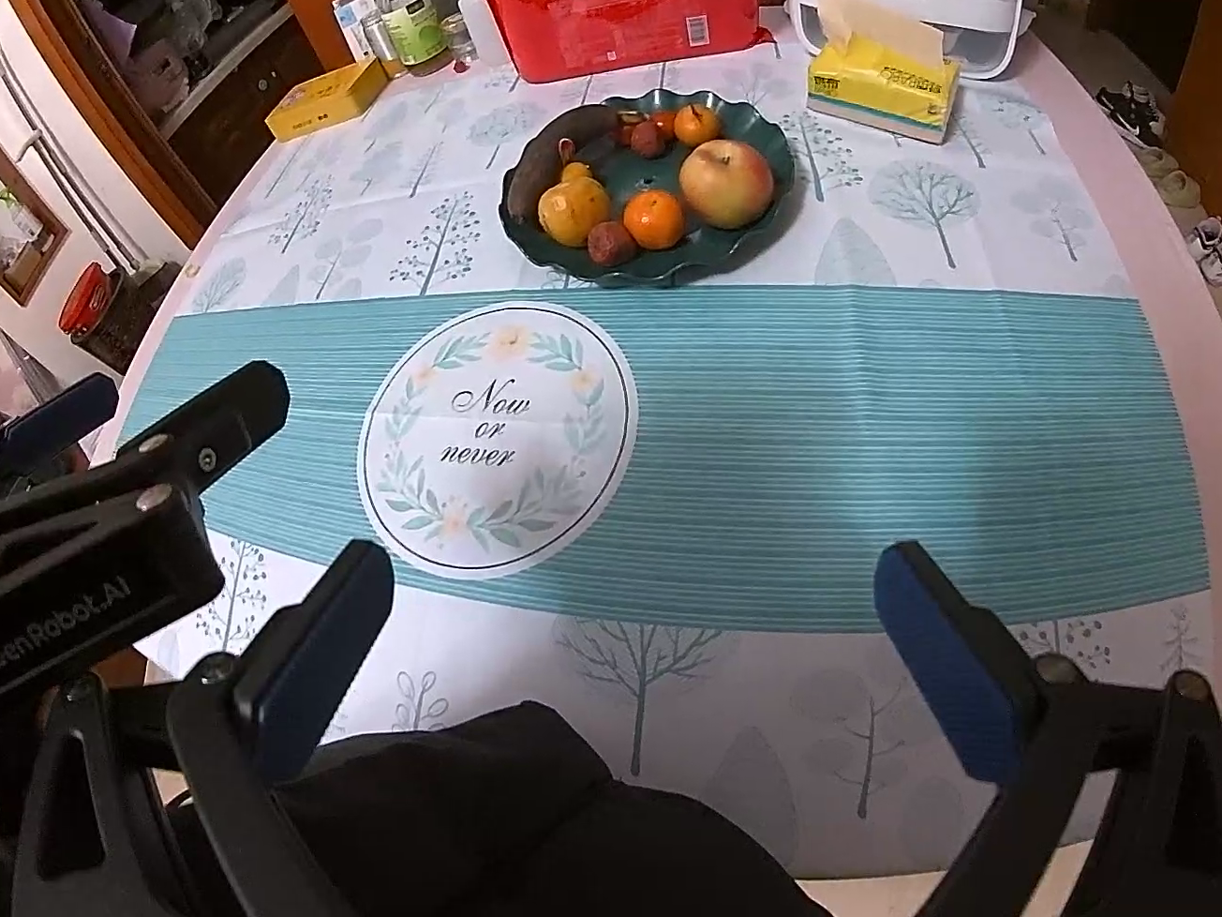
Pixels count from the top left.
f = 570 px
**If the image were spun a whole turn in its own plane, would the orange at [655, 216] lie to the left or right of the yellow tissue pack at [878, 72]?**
left

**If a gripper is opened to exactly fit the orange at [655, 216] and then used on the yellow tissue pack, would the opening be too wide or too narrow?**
too narrow

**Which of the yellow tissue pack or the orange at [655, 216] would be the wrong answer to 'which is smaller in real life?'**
the yellow tissue pack

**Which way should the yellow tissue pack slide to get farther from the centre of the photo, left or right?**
right

